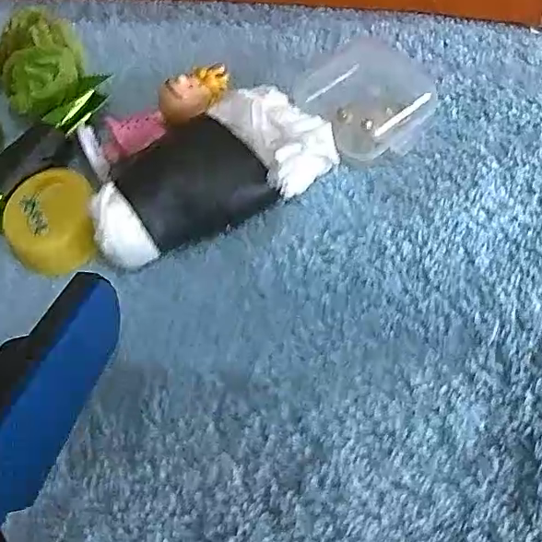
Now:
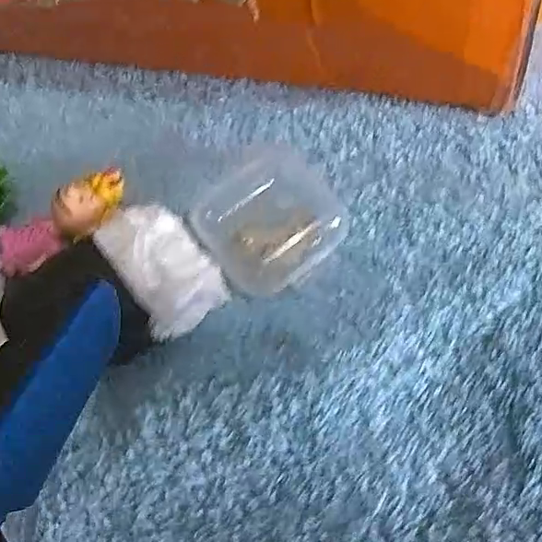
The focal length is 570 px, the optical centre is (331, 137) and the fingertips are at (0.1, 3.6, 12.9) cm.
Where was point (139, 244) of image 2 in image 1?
[256, 109]
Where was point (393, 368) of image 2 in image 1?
[489, 212]
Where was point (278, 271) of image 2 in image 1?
[378, 138]
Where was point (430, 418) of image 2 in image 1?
[526, 254]
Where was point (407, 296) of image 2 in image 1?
[493, 156]
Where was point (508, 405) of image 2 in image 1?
out of view
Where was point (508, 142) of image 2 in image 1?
out of view
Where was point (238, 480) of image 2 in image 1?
[356, 322]
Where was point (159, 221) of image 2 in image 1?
[269, 96]
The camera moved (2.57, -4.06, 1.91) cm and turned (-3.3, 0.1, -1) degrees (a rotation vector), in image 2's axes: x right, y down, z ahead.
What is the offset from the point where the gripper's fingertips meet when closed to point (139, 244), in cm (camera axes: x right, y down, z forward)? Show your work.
Same point in image 1: (256, 109)
Lens distortion: noticeable, but triangulation still works here
With the camera's turn undone = (256, 109) rotated by (3.3, -0.1, 1) degrees = (255, 75)
Shift in y = 75 - 244 = -169 px
Pixels from centre = 75 - 137 = -62 px
Depth = (focal length × move down - pixels from centre × move ahead) / shift = (570 × (-4.06) - (-62) × 1.91) / (-169) = (-2314.2 - (-118.42)) / (-169) = -2195.78 / (-169) = 13.0 cm
Right of the camera ≈ -4.6 cm
Down from the camera ≈ 2.6 cm
From the fingertips = (right, down, depth) - fingertips = (-4.6, 2.6, 13.0) - (0.1, 3.6, 12.9) = (-4.7, -1.0, 0.1) cm
Would closing now pinch that exact spot? maybe
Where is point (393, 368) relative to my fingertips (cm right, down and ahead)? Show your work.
Same point in image 1: (489, 212)
Lens distortion: noticeable, but triangulation still works here
With the camera's turn undone = (489, 212) rotated by (3.3, -0.1, 1) degrees = (486, 182)
Shift in y = 182 - 368 = -186 px
Pixels from centre = 182 - 137 = 45 px
Depth = (focal length × move down - pixels from centre × move ahead) / shift = (570 × (-4.06) - 45 × 1.91) / (-186) = (-2314.2 - 85.95) / (-186) = -2400.15 / (-186) = 12.9 cm
Right of the camera ≈ 1.5 cm
Down from the camera ≈ 5.6 cm
From the fingertips = (right, down, depth) - fingertips = (1.5, 5.6, 12.9) - (0.1, 3.6, 12.9) = (1.4, 2.0, 0.0) cm
Would closing now pinch that exact spot? no
